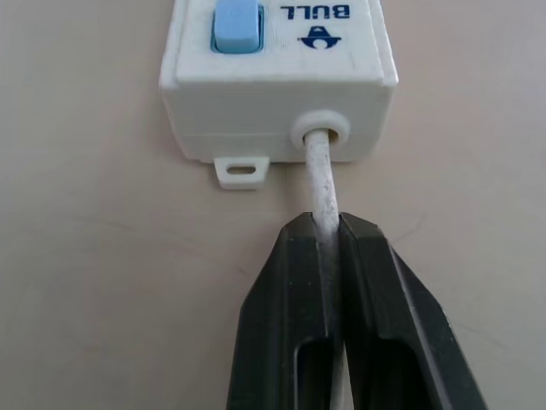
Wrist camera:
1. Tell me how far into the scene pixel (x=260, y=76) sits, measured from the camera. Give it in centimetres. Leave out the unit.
9
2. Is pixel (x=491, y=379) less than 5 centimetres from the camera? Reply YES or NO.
NO
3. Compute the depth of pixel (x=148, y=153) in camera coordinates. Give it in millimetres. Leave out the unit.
123
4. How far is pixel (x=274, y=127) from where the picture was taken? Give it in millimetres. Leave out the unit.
105
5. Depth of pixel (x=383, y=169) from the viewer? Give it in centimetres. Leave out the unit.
12
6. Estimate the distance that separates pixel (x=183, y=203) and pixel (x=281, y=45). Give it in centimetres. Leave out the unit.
5
